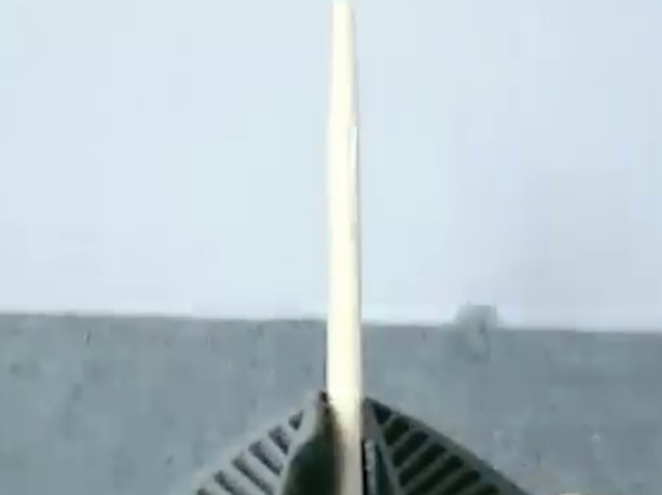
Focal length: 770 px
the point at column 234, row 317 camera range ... 54.1 cm
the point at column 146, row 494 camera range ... 43.4 cm
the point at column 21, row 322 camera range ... 54.9 cm
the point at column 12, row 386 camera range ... 50.3 cm
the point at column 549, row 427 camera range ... 44.7 cm
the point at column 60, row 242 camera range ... 54.3 cm
